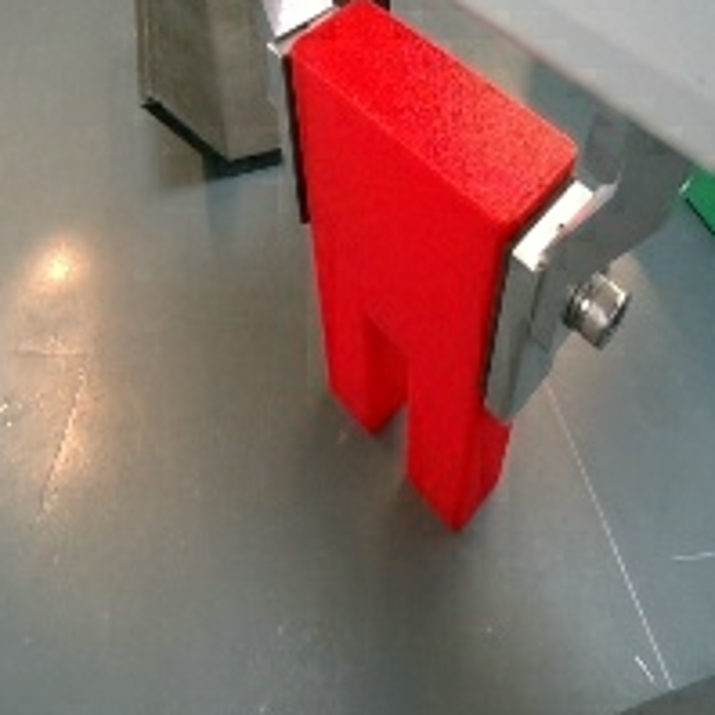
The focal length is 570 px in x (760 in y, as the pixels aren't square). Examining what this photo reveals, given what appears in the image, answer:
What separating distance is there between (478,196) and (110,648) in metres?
0.145

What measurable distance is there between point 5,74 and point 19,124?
0.040m

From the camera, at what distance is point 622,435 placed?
193mm

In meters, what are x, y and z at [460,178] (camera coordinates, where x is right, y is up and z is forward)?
(0.020, 0.026, 0.110)

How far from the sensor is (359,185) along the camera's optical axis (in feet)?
0.443

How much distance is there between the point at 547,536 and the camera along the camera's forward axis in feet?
0.581

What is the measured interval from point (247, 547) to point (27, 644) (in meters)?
0.068

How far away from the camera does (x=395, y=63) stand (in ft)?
0.420

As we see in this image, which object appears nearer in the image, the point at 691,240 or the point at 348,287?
the point at 348,287

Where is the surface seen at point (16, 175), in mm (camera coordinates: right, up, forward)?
(-161, 65, 274)

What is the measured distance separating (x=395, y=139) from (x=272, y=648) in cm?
11.5

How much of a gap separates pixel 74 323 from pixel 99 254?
0.093 ft

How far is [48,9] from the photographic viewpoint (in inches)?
13.51

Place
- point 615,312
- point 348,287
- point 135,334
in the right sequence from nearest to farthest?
point 615,312 < point 348,287 < point 135,334

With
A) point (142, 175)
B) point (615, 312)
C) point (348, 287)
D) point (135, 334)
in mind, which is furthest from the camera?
point (142, 175)

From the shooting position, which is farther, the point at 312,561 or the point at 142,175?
the point at 142,175

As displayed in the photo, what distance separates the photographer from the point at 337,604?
0.171 meters

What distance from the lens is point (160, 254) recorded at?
0.802ft

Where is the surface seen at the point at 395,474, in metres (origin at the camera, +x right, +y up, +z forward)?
(0.013, -0.030, 0.190)

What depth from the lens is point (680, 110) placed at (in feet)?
0.213

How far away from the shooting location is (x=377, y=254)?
0.142 metres

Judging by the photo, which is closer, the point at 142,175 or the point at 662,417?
the point at 662,417

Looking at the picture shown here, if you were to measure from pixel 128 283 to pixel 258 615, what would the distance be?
124 millimetres
